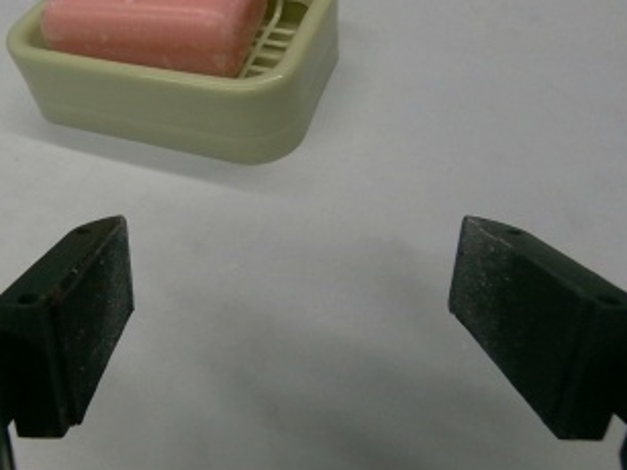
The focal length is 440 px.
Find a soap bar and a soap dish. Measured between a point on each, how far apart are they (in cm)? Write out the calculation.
Soap bar: at (166, 25), depth ≈ 15.2 cm
Soap dish: at (235, 119), depth ≈ 15.1 cm
Difference across the image ≈ 4.1 cm
Depth difference = 15.2 - 15.1 = 0.1 cm
Total distance = √(difference across the image² + depth difference²) = √(4.1² + 0.1²) = 4.1 cm
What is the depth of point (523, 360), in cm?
7.9
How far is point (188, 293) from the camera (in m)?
0.140
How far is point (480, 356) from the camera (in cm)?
12.1
